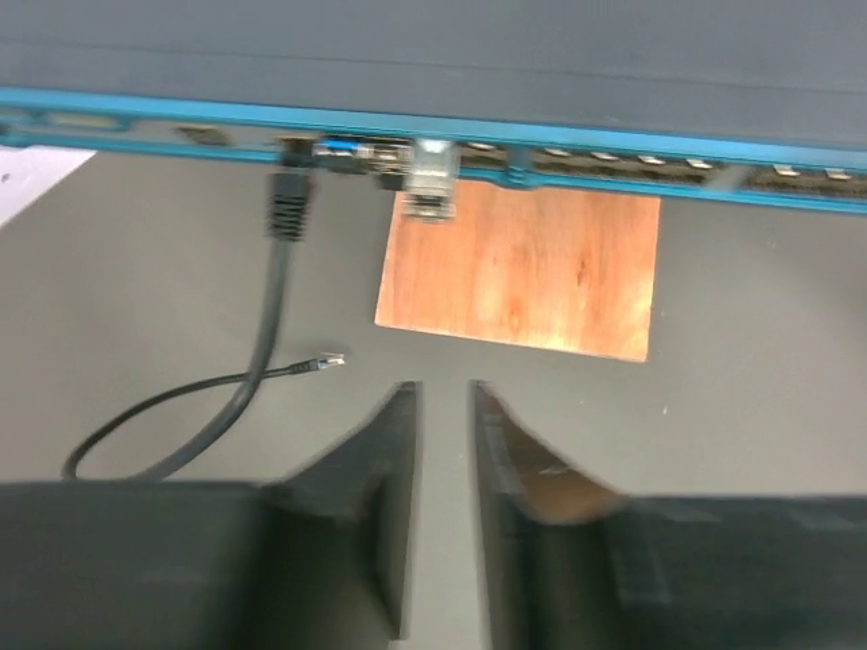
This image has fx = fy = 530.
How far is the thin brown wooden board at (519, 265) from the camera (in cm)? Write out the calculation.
Real size ≈ 22.1 cm
Edges: (388, 251), (653, 280)
Apparent size = √((653 − 388)² + (280 − 251)²) = 267 px
Distance from the camera = focal length × real size ÷ apparent size = 530 × 22.1 ÷ 267 = 43.9 cm
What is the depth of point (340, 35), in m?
0.16
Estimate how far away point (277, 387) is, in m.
0.45
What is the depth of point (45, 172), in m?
0.48
